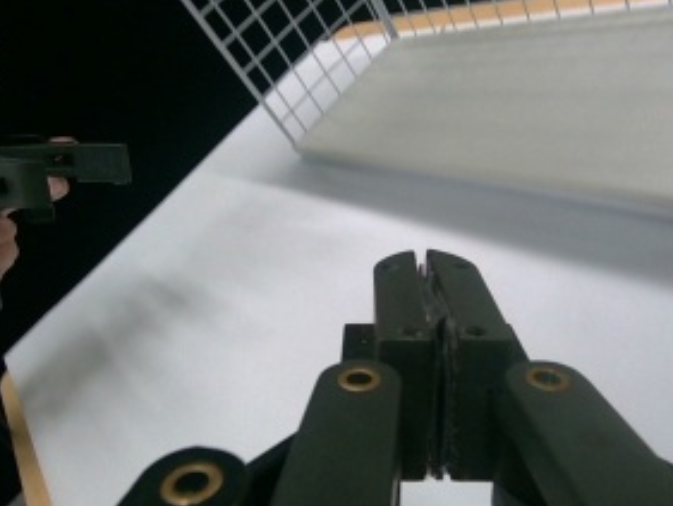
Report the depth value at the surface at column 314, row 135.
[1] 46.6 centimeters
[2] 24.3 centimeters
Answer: [1]
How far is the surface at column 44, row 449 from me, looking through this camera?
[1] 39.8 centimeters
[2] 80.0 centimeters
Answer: [1]
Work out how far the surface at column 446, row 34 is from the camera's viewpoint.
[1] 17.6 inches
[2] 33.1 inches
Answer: [1]
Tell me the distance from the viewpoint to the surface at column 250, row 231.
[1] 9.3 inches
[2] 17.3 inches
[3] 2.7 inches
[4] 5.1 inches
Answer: [2]
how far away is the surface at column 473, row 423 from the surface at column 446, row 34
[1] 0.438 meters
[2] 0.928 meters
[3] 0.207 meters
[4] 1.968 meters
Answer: [1]
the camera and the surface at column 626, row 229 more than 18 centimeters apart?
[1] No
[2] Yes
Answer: [2]
